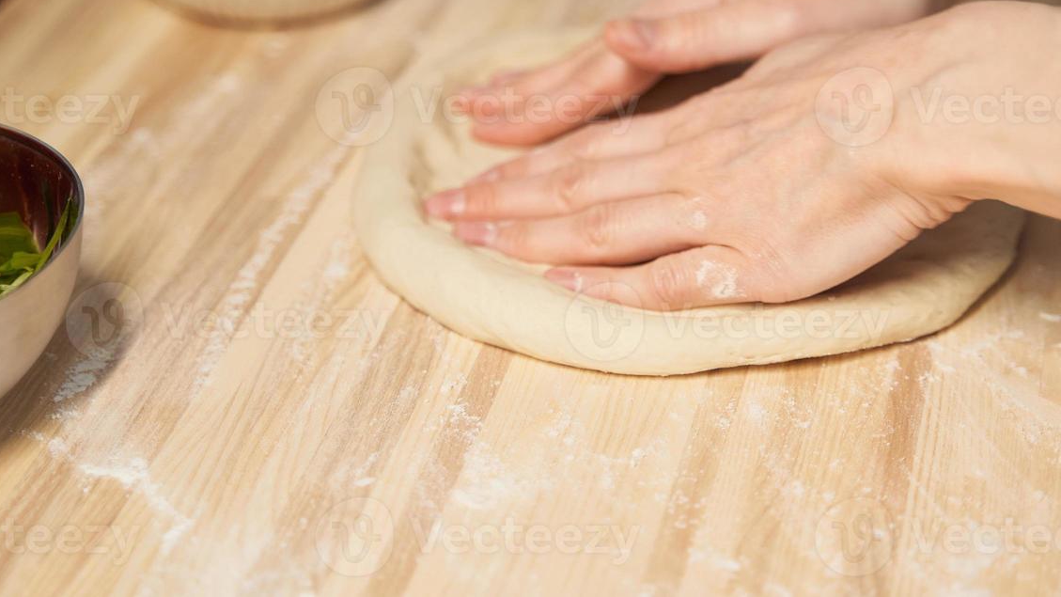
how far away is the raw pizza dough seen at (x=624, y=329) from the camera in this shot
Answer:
602 millimeters
